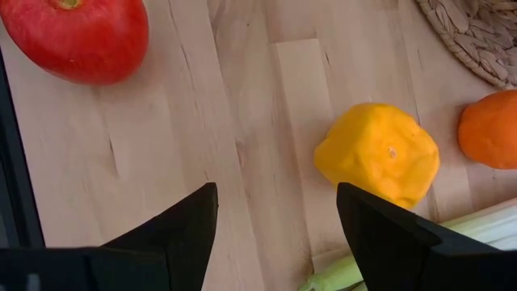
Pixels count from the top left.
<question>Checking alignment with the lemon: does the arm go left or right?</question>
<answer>right</answer>
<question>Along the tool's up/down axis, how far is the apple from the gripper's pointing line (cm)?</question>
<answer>up: 6.2 centimeters</answer>
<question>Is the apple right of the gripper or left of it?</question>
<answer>left</answer>
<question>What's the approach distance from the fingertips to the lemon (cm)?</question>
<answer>5.7 centimeters</answer>
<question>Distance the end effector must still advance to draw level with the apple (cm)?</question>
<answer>5.5 centimeters</answer>
